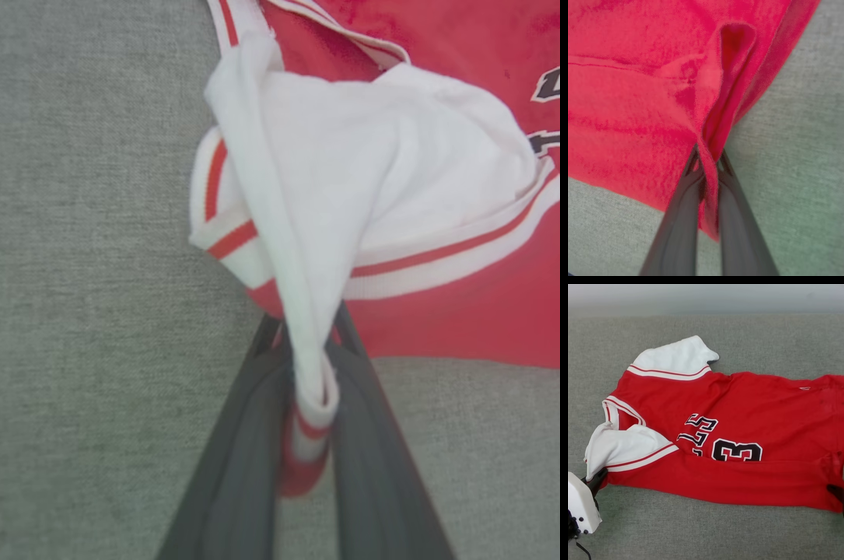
Estimate the distance from the camera to point 26,32. (Unit: centimetres) Answer: About 14.4 cm.
Ranking point 140,269 and point 434,67 by distance from the camera, which comes out farther? Answer: Point 434,67.
Camera distance of point 71,406 in centimetres? Answer: About 12.5 cm.
Find out if point 101,130 is farther than 8 cm from the camera
Reply YES or NO. Answer: YES.
Tell me how far into the scene point 48,105 sits, measured from the camera. (Unit: centimetres) Answer: About 14.0 cm.
